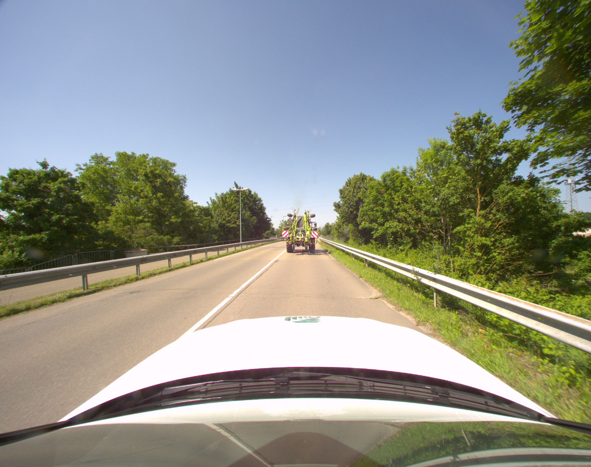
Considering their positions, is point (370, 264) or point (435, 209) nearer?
point (370, 264)

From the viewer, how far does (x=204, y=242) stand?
2525 centimetres

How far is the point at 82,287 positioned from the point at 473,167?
15.9 meters

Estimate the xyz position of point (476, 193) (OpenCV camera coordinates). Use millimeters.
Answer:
(7886, -1704, 9840)

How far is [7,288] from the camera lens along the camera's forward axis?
453cm

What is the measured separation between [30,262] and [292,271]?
1516 centimetres

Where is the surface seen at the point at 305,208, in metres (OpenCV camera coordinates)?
(0.41, -1.69, 16.32)

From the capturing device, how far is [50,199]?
13818 millimetres

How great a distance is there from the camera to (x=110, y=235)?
16.5 meters

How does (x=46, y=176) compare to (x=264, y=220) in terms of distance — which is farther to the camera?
(x=264, y=220)

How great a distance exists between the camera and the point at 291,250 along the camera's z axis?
1739cm

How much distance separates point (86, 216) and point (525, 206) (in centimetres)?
2607

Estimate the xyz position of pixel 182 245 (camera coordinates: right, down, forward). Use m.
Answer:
(-11.92, 1.30, 22.45)

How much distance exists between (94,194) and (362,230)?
39.2 meters

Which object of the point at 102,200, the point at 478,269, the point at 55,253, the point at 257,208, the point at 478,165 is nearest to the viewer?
the point at 478,165

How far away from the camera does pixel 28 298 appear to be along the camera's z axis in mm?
6547

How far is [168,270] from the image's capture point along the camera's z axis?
9.78 metres

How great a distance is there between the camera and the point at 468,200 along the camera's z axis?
1057 centimetres

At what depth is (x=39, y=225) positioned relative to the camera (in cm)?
1331

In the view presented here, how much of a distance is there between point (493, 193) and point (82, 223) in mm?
25250

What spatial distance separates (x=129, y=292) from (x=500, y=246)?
1432 centimetres

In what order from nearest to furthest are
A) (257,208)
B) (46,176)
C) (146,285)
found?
(146,285) → (46,176) → (257,208)

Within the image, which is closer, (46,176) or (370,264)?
(370,264)
